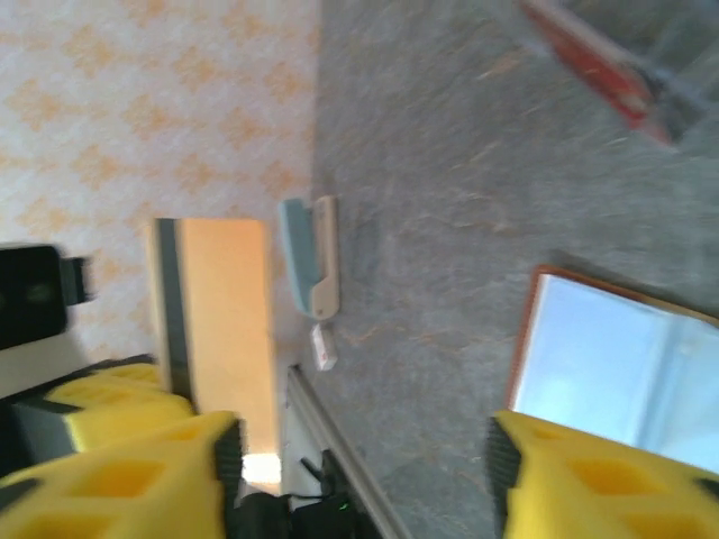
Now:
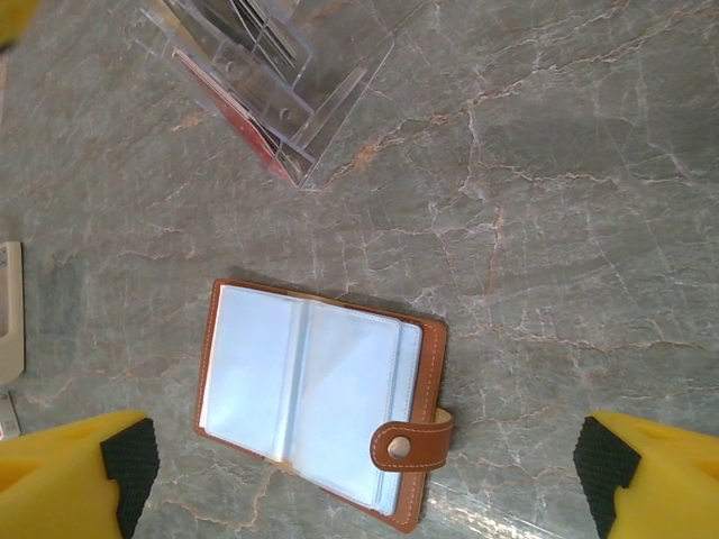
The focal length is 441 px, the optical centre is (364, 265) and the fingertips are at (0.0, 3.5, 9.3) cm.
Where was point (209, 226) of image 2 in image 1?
[525, 195]
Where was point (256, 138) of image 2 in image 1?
[626, 84]
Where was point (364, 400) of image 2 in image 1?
out of view
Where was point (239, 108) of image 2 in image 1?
[607, 50]
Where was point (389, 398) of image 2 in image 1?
out of view
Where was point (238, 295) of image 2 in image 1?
[571, 292]
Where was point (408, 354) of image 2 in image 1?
out of view
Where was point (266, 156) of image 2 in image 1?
[632, 107]
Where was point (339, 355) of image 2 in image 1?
out of view
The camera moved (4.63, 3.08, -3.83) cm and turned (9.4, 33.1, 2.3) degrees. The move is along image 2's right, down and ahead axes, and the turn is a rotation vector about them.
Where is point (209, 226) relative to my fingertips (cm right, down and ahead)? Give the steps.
Match in image 1: (525, 195)
Lens distortion: small
Without the rotation = (525, 195) rotated by (-9.4, -33.1, -2.3) degrees = (260, 270)
Disparity in x = 260 - 209 = 51 px
Pixels from centre = 260 - 364 = -104 px
Depth = (focal length × move right - pixels from centre × move ahead) / disparity = (441 × 4.63 - (-104) × (-3.83)) / 51 = (2041.83 - 398.32) / 51 = 1643.51 / 51 = 32.2 cm
Right of the camera = (x - centre x) × depth / focal length = (209 - 364) × 32.2 / 441 = -11.3 cm
Down from the camera = (y - centre y) × depth / focal length = (226 - 265) × 32.2 / 441 = -2.8 cm
From the fingertips = (right, down, depth) - fingertips = (-11.3, -2.8, 32.2) - (0.0, 3.5, 9.3) = (-11.3, -6.3, 22.9) cm
If I closed now, would that point be between the fingertips? no
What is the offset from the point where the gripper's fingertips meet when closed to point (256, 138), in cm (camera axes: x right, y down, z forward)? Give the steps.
Match in image 1: (626, 84)
Lens distortion: small
Without the rotation = (626, 84) rotated by (-9.4, -33.1, -2.3) degrees = (336, 180)
Disparity in x = 336 - 256 = 80 px
Pixels from centre = 336 - 364 = -28 px
Depth = (focal length × move right - pixels from centre × move ahead) / disparity = (441 × 4.63 - (-28) × (-3.83)) / 80 = (2041.83 - 107.24) / 80 = 1934.59 / 80 = 24.2 cm
Right of the camera = (x - centre x) × depth / focal length = (256 - 364) × 24.2 / 441 = -5.9 cm
Down from the camera = (y - centre y) × depth / focal length = (138 - 265) × 24.2 / 441 = -7.0 cm
From the fingertips = (right, down, depth) - fingertips = (-5.9, -7.0, 24.2) - (0.0, 3.5, 9.3) = (-5.9, -10.5, 14.9) cm
If I closed now, would that point be between the fingertips? no
